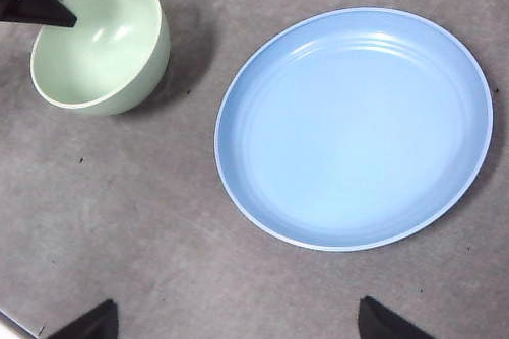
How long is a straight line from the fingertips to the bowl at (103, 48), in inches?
roughly 15.8 inches
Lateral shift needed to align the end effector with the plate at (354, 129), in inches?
right: 3.6 inches
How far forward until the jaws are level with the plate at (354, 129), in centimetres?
roughly 25.0 centimetres
